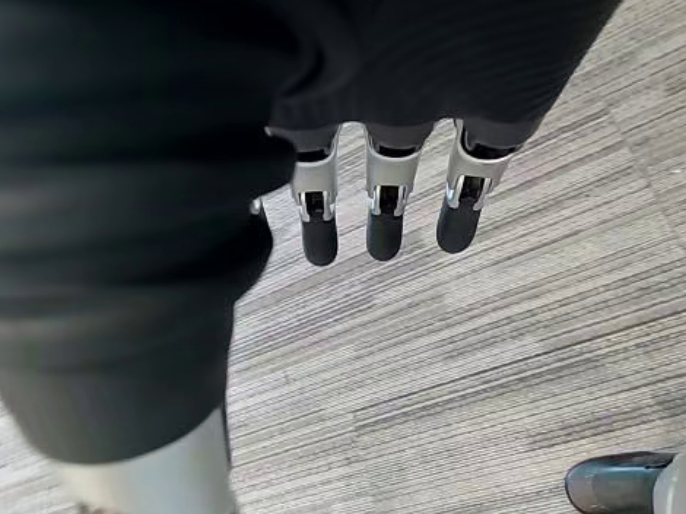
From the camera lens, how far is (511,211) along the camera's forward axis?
625mm

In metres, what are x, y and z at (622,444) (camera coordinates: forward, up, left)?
(0.488, -0.216, -0.322)

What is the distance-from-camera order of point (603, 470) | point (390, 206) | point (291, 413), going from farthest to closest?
point (291, 413), point (603, 470), point (390, 206)

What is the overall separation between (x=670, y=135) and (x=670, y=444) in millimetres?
378

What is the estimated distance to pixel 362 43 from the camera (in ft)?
0.212

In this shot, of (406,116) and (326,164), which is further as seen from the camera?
(326,164)

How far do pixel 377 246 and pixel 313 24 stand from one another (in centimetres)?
14.3

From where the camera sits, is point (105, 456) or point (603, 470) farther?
point (603, 470)

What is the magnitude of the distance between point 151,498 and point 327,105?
69 mm

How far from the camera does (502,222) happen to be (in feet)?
2.056

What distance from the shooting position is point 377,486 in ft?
1.974

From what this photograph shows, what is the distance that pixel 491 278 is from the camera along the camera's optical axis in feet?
2.001

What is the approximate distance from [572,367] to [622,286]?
0.115 metres

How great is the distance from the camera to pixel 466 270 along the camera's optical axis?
628mm

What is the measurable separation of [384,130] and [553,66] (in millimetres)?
61

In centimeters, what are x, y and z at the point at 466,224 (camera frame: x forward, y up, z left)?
(18.4, 1.3, -5.1)

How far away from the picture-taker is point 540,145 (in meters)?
0.636

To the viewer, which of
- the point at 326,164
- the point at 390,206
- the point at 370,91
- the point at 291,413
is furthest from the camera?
the point at 291,413

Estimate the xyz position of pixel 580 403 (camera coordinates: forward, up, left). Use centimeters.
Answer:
(52.1, -17.9, -28.9)

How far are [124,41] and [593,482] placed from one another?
1.968 ft

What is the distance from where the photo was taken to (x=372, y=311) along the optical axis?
680 millimetres

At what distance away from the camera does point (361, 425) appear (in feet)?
2.089
